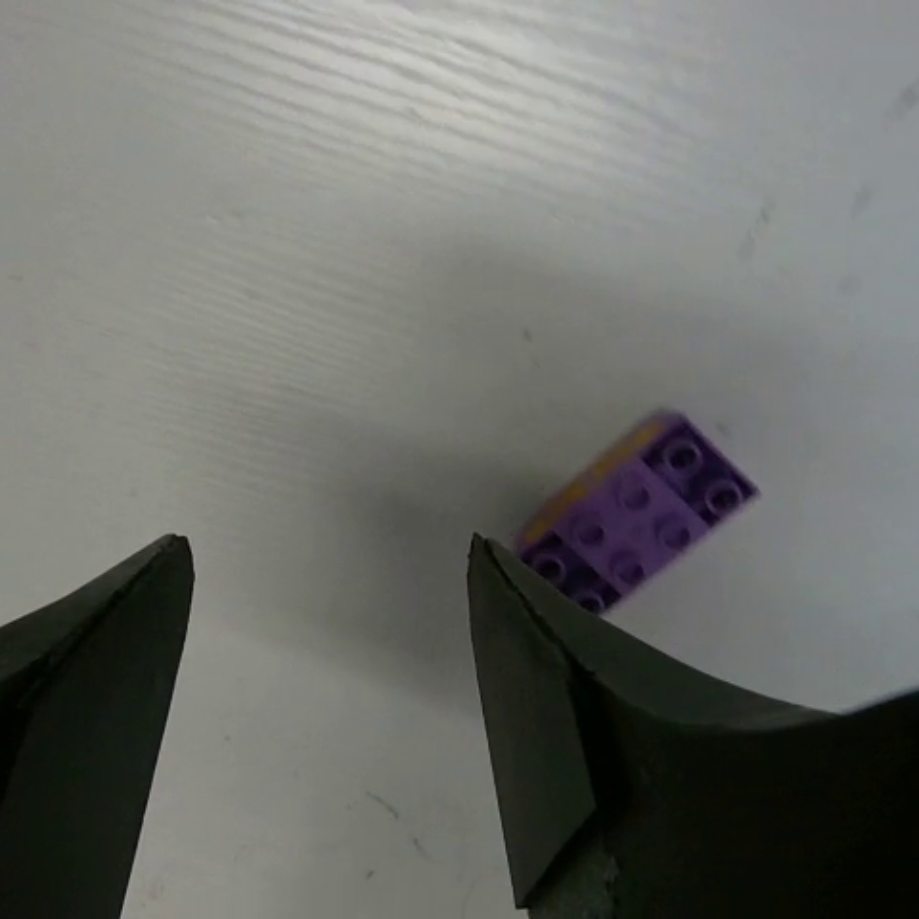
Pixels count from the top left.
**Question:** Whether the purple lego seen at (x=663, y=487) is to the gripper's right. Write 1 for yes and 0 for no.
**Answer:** 1

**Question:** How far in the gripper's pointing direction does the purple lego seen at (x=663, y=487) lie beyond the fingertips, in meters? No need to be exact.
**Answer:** Estimated 0.04 m.

